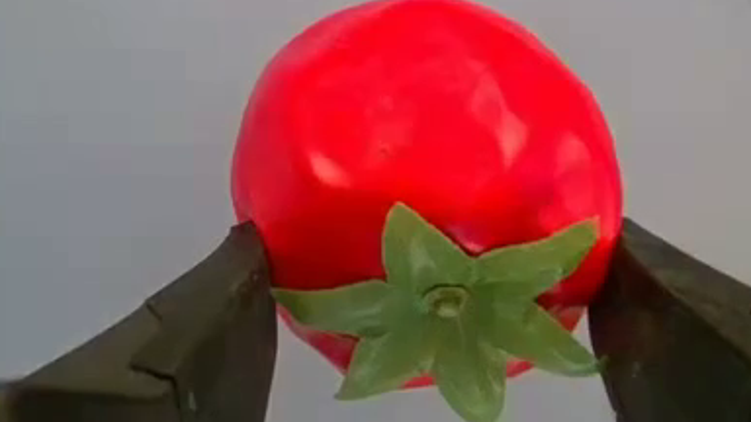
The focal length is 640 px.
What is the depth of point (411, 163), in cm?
8.9
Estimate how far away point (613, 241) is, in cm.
9.2
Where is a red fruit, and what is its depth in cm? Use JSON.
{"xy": [417, 110], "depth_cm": 9.2}
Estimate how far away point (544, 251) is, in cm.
8.7
